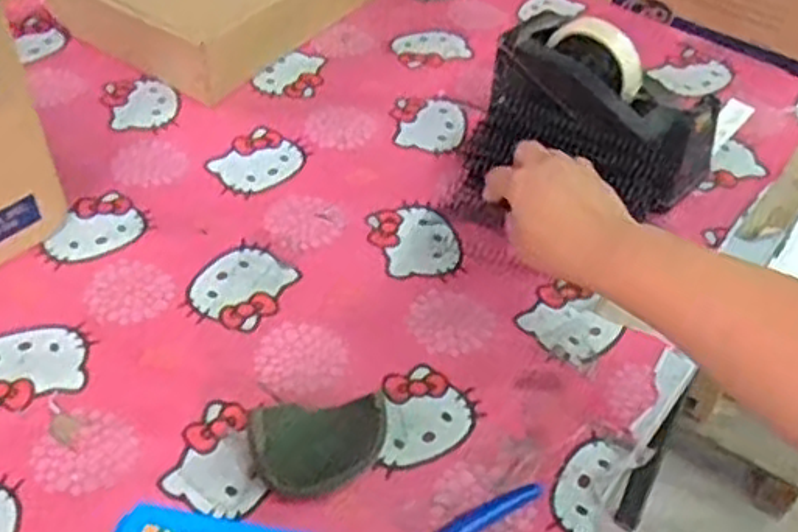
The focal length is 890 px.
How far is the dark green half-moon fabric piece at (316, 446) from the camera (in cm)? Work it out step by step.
Edges: (246, 434), (385, 434)
Physical span ≈ 9.1 cm
Span in pixels = 385 - 246 = 139 px
Depth = focal length × physical span / span in pixels = 890 × 9.1 / 139 = 58.3 cm
